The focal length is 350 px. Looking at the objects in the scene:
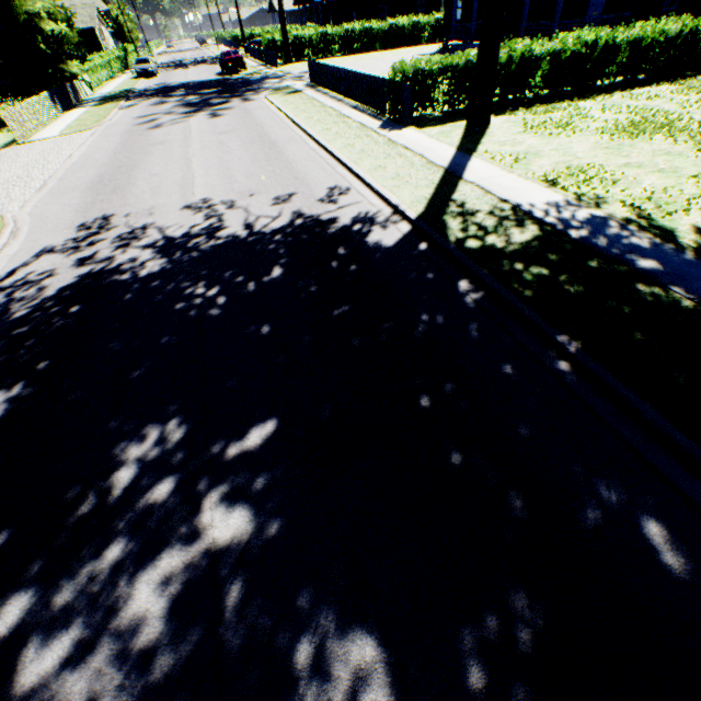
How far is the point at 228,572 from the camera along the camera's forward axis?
294 centimetres

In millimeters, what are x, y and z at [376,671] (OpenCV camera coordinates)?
(178, 2223, 2424)

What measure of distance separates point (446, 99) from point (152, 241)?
1359cm

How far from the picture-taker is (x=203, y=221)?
8.31 metres

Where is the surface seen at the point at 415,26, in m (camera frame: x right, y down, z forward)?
(7.15, -35.52, 38.47)

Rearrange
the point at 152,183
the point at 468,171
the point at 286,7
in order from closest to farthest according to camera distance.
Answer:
the point at 468,171 < the point at 152,183 < the point at 286,7

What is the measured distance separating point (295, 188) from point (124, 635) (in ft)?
30.9

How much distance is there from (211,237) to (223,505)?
6.13m

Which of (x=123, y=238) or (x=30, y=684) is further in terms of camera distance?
(x=123, y=238)

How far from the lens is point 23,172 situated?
12.7 meters

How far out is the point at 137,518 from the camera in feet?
10.9

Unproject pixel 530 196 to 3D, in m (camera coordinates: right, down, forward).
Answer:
(3.92, -3.35, 7.63)

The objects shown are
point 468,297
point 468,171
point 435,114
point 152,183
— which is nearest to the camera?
point 468,297

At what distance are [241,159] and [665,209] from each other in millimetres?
11694

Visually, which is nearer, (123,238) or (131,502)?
(131,502)

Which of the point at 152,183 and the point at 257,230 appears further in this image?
the point at 152,183

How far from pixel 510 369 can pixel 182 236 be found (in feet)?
23.9

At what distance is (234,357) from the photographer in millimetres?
4832

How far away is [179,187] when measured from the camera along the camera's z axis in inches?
403

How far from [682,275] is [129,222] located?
11128 millimetres

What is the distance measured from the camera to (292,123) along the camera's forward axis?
15.5 metres

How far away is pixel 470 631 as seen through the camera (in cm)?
254

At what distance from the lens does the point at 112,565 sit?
10.0 ft
